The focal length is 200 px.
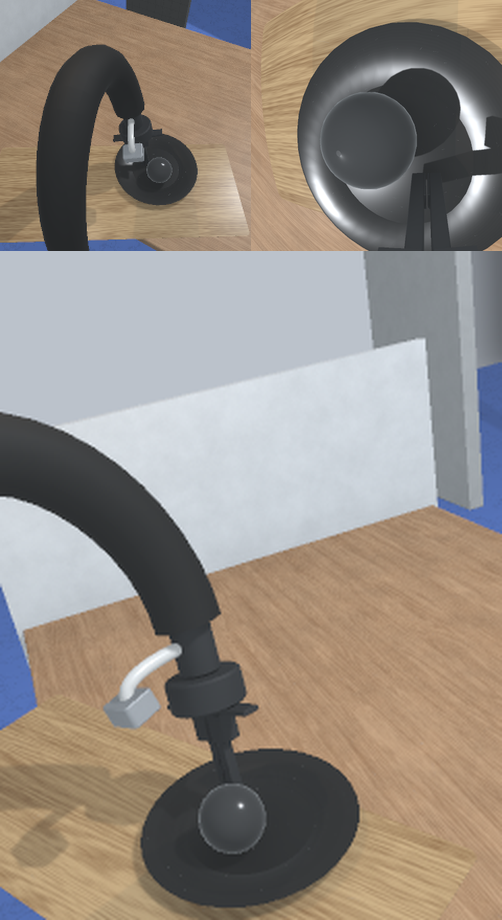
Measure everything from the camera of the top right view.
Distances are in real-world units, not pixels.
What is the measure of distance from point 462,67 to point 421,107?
0.142ft

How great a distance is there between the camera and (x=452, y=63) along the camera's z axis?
4.83 inches

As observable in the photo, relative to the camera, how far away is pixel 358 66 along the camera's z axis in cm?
15.9

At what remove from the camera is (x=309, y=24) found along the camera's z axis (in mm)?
196

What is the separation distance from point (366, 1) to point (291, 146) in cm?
18.6

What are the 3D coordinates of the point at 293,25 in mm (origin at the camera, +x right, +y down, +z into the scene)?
(-109, -120, 210)

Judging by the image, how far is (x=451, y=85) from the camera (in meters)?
0.128

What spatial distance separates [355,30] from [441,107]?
0.107 m

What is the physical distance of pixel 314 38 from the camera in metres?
0.194

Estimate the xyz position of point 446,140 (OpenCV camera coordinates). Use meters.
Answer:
(0.052, 0.012, 0.140)

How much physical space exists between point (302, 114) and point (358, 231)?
0.442ft

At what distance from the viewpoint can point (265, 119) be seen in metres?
0.259

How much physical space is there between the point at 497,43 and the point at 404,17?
0.258 feet

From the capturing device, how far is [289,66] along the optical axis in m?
0.218

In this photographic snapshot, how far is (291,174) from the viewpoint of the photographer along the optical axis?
245 millimetres

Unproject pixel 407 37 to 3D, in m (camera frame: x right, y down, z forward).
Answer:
(0.021, -0.065, 0.134)

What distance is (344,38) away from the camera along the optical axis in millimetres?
176
